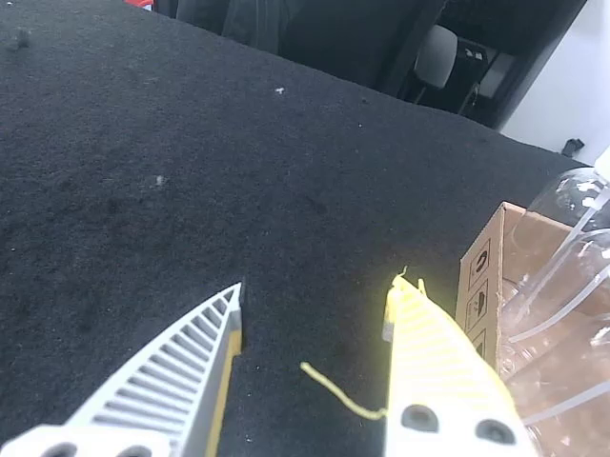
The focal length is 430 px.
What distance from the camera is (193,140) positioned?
33.4cm

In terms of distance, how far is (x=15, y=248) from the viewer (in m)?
0.236

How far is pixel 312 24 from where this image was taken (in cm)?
57.0

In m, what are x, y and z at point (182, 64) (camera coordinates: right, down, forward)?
(-0.106, -0.151, 0.412)

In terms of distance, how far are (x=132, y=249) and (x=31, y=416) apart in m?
0.097

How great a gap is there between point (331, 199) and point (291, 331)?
115 mm

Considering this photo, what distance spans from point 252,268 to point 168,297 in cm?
5.1

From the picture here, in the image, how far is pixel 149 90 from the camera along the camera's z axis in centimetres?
37.1

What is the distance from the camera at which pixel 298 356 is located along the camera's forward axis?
22.4cm

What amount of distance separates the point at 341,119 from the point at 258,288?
0.210m

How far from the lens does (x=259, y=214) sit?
11.44 inches

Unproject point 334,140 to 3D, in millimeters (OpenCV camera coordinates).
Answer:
(34, -72, 371)

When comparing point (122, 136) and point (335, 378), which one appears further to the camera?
point (122, 136)

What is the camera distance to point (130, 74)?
38.3 centimetres

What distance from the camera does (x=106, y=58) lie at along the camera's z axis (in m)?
0.394

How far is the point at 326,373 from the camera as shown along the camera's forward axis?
22.1 centimetres

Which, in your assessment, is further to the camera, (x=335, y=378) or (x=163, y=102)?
(x=163, y=102)

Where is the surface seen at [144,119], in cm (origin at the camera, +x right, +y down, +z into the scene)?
(-11.8, -8.2, 34.1)

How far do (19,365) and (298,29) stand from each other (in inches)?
20.27

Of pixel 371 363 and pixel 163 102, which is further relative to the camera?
pixel 163 102

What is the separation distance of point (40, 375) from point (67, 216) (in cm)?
9.9
